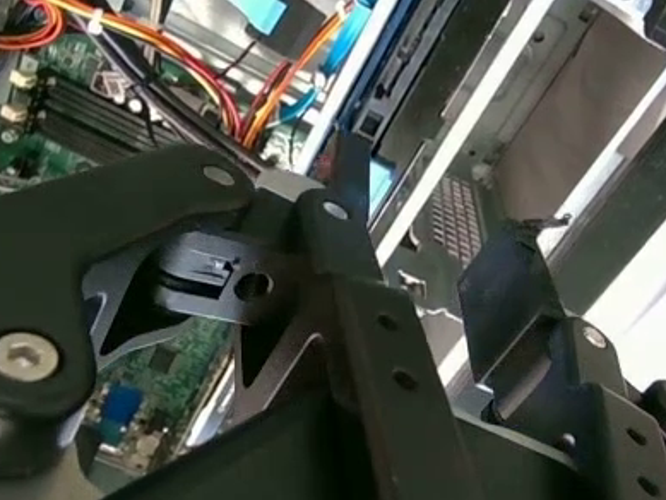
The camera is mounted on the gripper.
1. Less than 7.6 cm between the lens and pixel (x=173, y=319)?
No
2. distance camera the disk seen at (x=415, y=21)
Roughly 20.1 cm
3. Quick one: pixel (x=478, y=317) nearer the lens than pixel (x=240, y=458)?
No
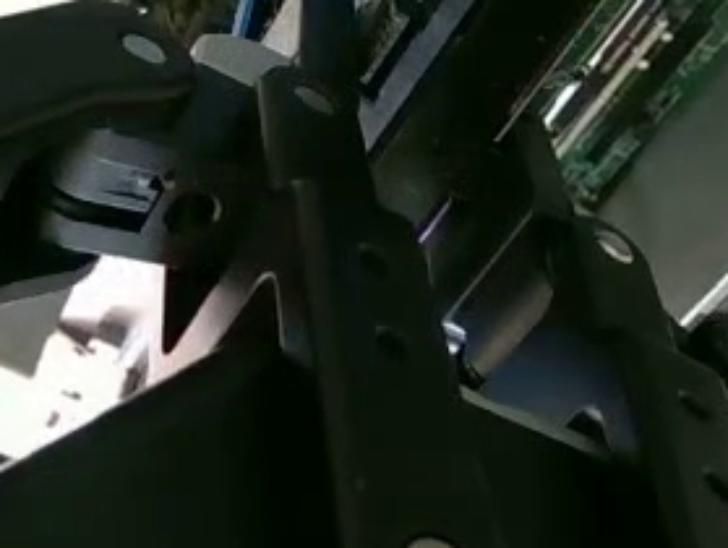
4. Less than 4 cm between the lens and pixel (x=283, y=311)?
No
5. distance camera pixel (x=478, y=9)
Roughly 12.6 cm
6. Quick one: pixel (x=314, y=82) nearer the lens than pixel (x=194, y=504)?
No
